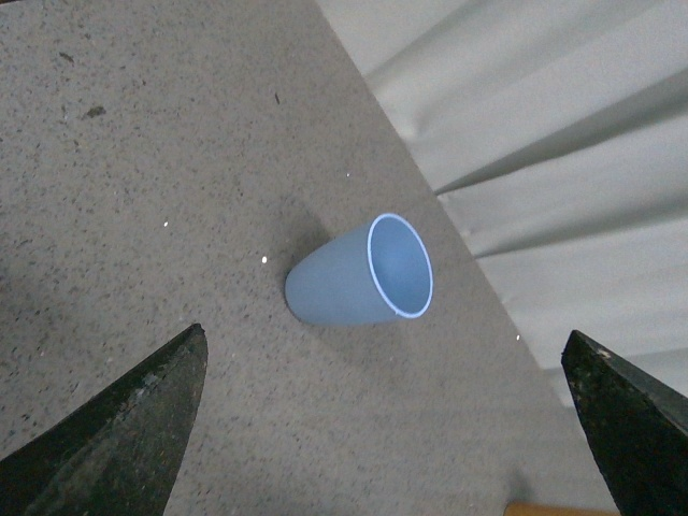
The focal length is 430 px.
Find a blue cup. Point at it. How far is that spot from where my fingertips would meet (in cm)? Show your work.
Where the fingertips would meet: pixel (386, 342), depth ≈ 10.2 cm
Blue cup: pixel (334, 285), depth ≈ 31.1 cm
Forward = object depth − fingertip depth = 31.1 − 10.2 = 20.9 cm
Right of the fingertips ≈ -1.6 cm
Down from the fingertips ≈ -0.4 cm
Total distance = √(forward² + right² + down²) = √(20.9² + (-1.6)² + (-0.4)²) = 21.0 cm
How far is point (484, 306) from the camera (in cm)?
65.9
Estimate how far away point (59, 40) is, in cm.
27.8
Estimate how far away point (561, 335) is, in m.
0.710
